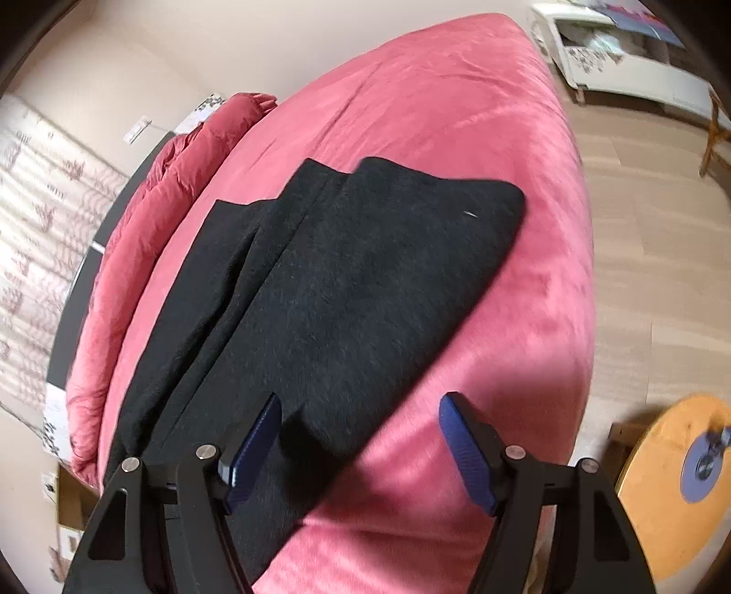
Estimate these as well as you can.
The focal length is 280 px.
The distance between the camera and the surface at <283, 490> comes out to 5 in.
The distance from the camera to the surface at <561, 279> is 4 in.
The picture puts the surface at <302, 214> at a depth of 9 in.
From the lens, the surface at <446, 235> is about 5 in away.
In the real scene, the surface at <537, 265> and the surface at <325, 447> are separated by 5 in, point to point.
